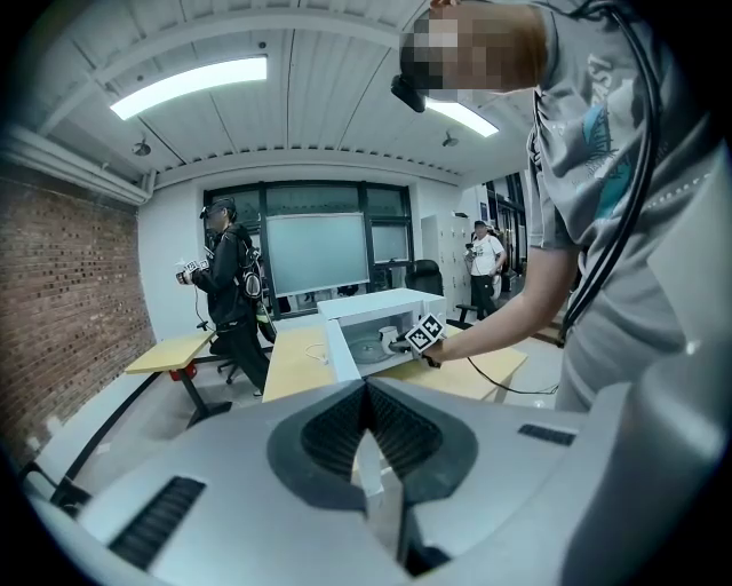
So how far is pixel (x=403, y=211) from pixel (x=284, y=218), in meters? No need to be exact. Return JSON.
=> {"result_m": 2.3}
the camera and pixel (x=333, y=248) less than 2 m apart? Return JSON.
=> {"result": false}
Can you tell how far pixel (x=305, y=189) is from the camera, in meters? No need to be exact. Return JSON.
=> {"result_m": 2.6}
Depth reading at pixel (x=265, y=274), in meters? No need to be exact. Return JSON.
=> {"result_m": 2.5}
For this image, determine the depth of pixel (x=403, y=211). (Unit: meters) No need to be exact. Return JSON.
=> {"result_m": 3.3}
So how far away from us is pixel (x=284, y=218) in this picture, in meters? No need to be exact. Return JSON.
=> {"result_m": 2.5}
